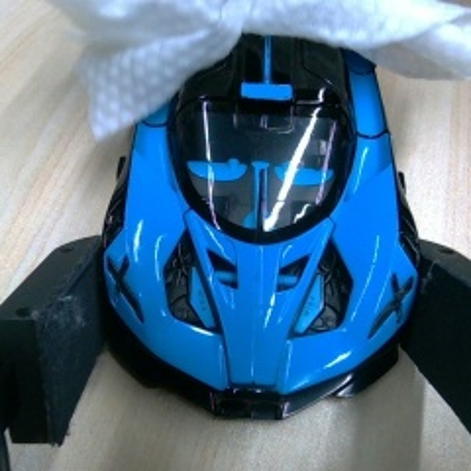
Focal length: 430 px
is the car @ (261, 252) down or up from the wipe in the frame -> Down
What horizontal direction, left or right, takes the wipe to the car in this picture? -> Right
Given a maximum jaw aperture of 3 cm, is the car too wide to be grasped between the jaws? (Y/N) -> Y
